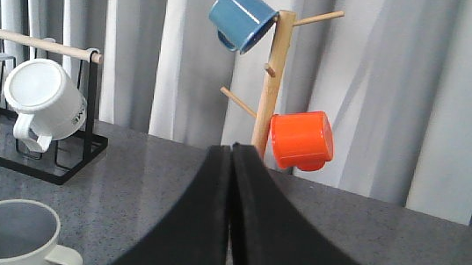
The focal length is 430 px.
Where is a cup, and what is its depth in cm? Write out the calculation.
Location: (48, 102)
Opposite edges: (15, 67), (63, 138)
Span in the image = √((63 - 15)² + (138 - 67)²) = 86 px
True span ≈ 11.5 cm
Distance from the camera = focal length · true span / span in the image = 430 · 11.5 / 86 = 57.5 cm
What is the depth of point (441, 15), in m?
0.634
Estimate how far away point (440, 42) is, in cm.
64.4
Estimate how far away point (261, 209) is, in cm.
7.9
